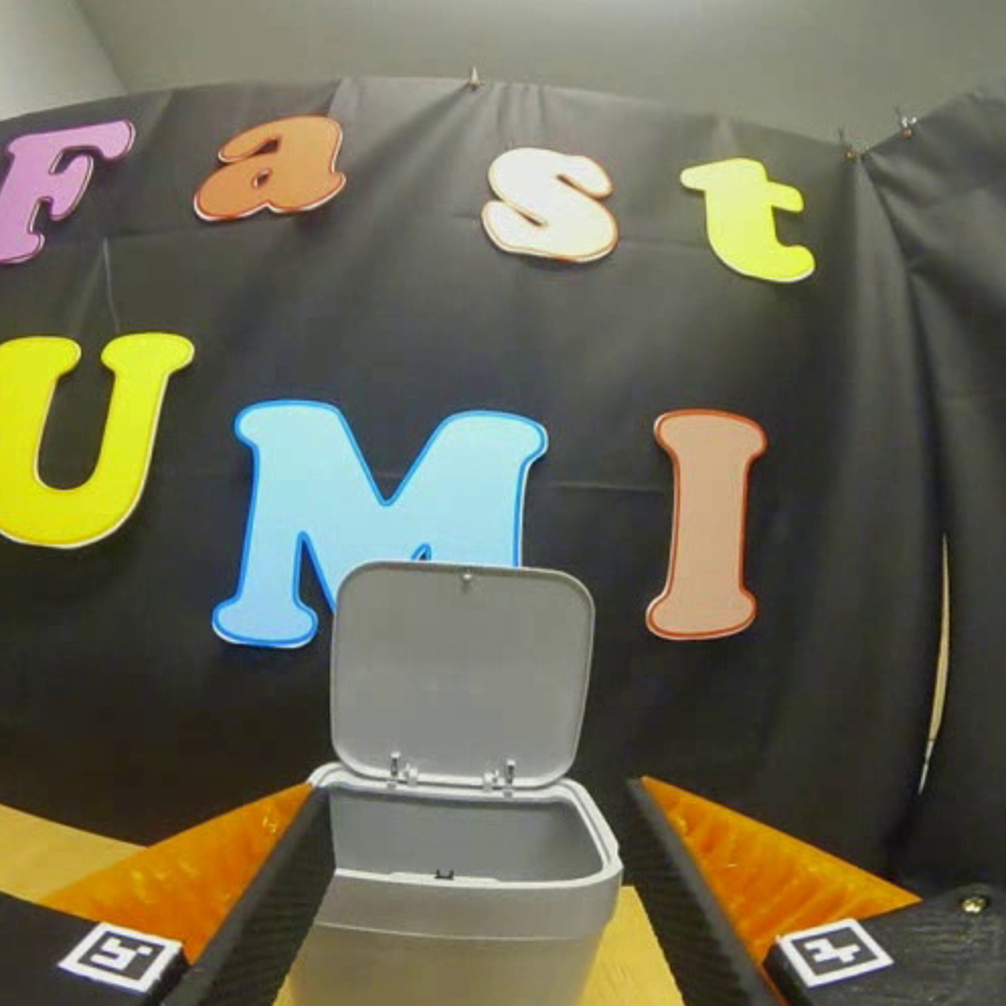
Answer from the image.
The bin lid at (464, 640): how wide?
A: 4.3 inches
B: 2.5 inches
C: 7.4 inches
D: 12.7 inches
C
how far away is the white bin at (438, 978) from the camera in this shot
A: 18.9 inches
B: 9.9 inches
B
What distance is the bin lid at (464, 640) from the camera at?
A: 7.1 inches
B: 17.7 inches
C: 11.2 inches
B
